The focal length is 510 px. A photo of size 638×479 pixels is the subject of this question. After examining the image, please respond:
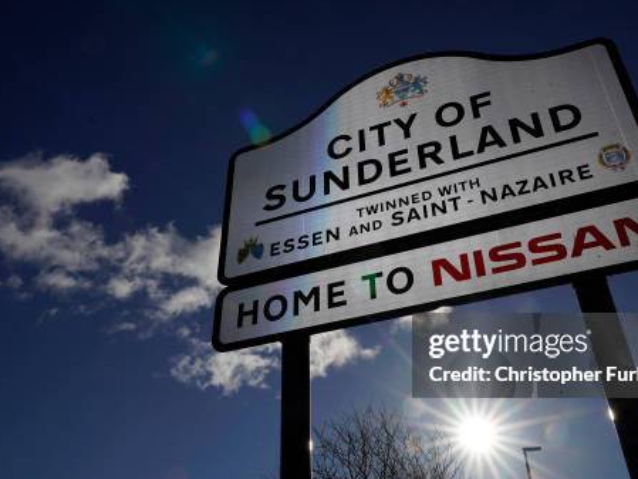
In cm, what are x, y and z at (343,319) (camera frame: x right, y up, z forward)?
(12, -41, 261)

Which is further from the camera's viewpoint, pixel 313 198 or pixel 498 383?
pixel 313 198

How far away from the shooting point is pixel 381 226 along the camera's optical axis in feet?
9.42

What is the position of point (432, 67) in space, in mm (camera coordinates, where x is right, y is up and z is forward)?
(764, 1154, 3459)

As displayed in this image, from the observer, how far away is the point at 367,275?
8.84 feet

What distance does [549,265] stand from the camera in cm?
230

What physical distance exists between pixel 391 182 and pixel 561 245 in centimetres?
108

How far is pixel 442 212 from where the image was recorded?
2.76m

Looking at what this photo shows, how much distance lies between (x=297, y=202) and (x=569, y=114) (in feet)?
5.39

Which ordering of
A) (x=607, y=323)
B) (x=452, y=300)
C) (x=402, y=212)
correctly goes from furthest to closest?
(x=402, y=212) → (x=452, y=300) → (x=607, y=323)

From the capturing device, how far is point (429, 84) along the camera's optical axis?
3.40 m

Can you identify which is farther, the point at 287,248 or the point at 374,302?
the point at 287,248

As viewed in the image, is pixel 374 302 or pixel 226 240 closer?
pixel 374 302

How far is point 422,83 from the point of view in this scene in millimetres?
3423

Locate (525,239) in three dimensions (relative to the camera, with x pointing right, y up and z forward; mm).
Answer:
(994, 0, 2441)

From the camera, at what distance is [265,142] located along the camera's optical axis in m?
3.75

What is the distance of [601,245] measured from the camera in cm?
223

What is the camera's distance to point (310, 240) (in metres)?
3.00

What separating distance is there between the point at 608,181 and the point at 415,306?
110 centimetres

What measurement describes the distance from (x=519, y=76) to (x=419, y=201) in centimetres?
108

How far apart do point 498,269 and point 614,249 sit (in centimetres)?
49

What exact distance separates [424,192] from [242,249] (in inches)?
45.5

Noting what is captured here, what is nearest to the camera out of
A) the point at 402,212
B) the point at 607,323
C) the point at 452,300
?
the point at 607,323
